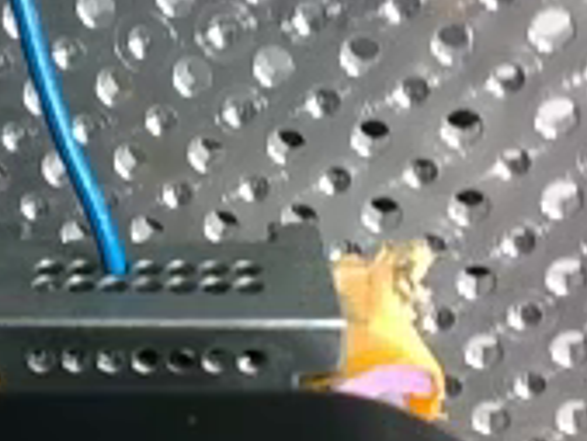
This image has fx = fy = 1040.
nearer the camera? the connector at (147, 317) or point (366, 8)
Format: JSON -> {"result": "connector at (147, 317)"}
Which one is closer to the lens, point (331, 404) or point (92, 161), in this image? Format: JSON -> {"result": "point (331, 404)"}
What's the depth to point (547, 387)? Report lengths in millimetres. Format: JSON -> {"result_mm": 272}
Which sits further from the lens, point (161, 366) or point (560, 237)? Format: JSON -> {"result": "point (560, 237)"}
